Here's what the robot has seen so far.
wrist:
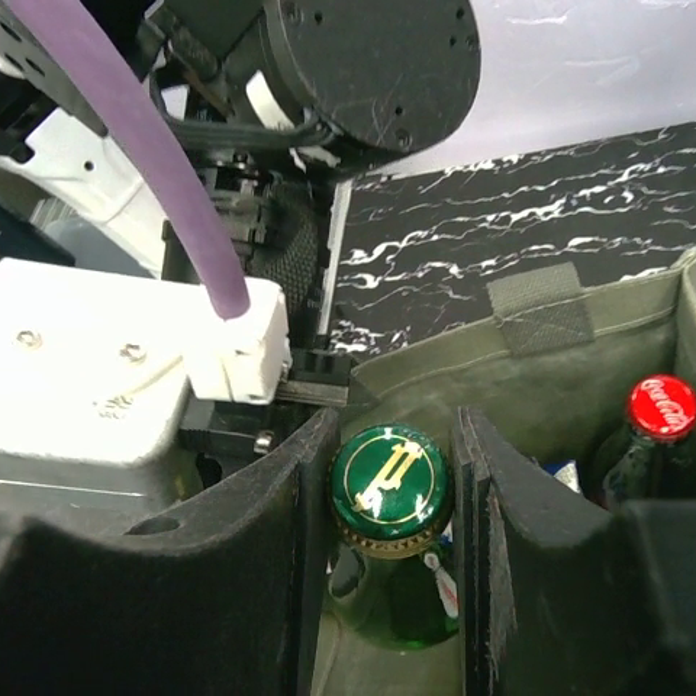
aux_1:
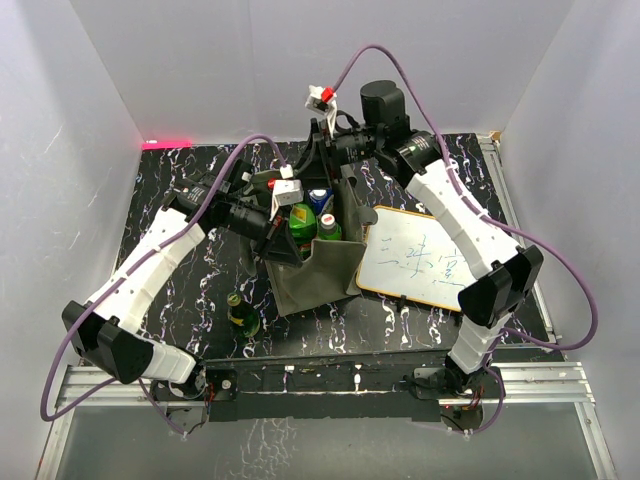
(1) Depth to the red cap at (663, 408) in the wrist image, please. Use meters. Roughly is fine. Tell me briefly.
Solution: Looks like 0.22m.
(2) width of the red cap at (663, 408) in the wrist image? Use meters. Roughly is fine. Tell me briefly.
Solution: 0.03m, roughly.
